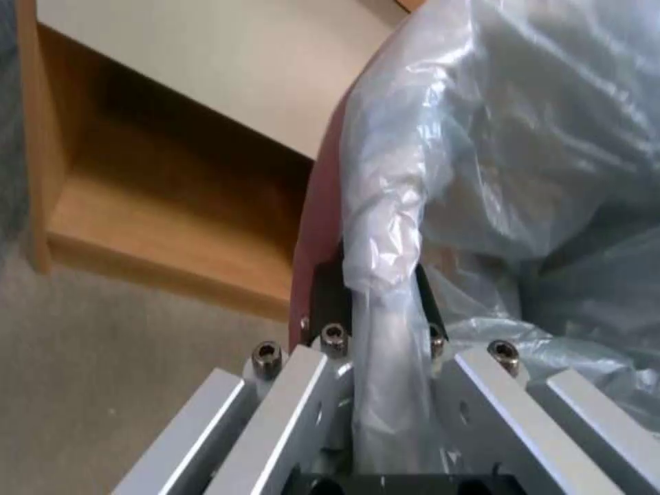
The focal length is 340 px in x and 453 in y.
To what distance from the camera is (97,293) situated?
0.459m

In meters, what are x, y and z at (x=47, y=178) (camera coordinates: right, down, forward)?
(-0.321, -0.059, 0.378)

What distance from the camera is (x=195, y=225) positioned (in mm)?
524

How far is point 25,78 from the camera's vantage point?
0.298 meters

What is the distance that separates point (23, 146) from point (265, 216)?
371 millimetres

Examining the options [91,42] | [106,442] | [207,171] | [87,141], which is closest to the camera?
[91,42]

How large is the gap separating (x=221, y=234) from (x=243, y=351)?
0.146 meters

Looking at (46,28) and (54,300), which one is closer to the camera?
(46,28)

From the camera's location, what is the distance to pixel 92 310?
1.467 ft

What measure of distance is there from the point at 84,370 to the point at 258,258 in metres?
0.258

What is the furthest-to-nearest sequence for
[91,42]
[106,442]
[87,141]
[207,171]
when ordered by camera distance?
[207,171] > [87,141] > [106,442] > [91,42]

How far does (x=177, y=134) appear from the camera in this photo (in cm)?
59.0

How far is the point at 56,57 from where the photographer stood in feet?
1.053

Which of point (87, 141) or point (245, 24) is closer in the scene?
point (245, 24)

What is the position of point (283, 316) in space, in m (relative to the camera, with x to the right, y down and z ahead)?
(-0.079, 0.089, 0.581)

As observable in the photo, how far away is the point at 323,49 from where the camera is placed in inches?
11.94

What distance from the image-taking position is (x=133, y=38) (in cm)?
28.1

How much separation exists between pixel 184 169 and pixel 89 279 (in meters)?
0.189

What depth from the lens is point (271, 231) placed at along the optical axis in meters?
0.605

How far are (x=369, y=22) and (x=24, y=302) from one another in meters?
0.475

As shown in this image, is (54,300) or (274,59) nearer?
(274,59)

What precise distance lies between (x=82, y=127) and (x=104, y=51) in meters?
0.228

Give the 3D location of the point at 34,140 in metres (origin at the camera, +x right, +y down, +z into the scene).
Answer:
(-0.297, -0.081, 0.334)
